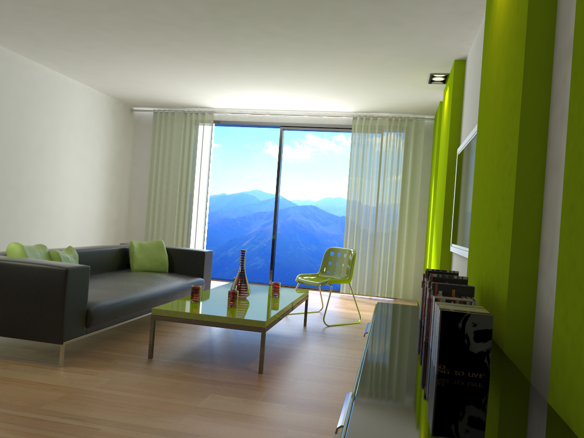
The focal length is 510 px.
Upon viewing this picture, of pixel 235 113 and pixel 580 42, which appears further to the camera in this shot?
pixel 235 113

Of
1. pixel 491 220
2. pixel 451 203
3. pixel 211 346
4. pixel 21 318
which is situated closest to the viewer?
pixel 491 220

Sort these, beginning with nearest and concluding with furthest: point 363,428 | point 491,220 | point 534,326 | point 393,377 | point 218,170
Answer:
point 363,428, point 393,377, point 534,326, point 491,220, point 218,170

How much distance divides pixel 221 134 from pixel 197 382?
11106 mm

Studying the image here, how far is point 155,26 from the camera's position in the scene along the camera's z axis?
446cm

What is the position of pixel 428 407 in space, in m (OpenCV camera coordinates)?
(0.34, 0.46, 1.24)

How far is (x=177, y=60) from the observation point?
17.7 ft

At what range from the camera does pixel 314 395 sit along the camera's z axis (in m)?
2.97

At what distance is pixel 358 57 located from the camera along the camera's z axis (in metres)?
4.90

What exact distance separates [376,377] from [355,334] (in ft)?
10.9

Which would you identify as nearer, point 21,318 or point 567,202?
point 567,202

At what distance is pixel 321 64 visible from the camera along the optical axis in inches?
204

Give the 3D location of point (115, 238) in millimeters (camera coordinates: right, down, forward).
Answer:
(-2730, 295, 7821)

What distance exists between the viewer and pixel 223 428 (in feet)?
7.92

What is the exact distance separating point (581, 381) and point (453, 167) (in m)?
3.81

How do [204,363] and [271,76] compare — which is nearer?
[204,363]

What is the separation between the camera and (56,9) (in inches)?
167

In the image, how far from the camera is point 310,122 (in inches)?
298

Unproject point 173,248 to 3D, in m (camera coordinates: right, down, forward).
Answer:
(-1.28, 0.32, 5.47)

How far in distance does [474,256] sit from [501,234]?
666 millimetres

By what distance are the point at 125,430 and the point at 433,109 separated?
574 cm

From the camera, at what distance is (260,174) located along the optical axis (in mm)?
13842

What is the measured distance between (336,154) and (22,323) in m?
11.2
